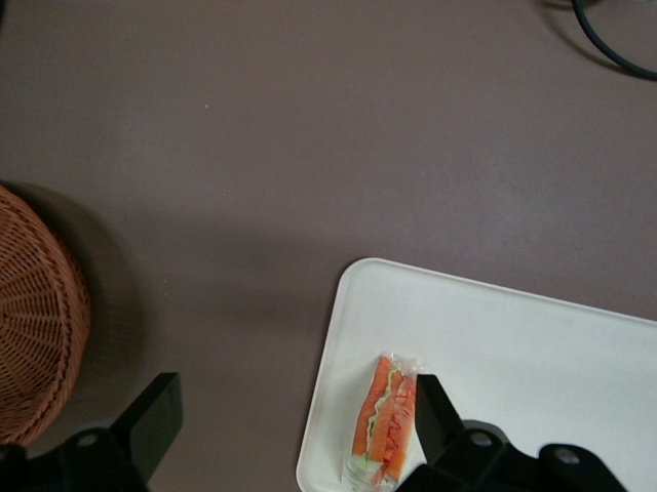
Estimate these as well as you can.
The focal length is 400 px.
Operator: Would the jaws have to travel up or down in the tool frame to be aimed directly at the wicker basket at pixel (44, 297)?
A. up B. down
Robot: B.
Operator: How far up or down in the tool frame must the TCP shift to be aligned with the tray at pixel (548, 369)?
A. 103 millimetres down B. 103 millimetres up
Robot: A.
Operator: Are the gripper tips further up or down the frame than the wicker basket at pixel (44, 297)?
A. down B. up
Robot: A.
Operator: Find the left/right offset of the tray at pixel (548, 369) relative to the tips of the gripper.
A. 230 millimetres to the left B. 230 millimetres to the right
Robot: B.
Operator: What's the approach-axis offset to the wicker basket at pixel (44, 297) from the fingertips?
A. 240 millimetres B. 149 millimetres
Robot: A.
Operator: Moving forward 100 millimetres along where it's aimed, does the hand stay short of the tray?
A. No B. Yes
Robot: B.
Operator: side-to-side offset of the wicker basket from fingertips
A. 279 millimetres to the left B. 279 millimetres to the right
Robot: A.
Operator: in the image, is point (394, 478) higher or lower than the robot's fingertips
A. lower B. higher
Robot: A.
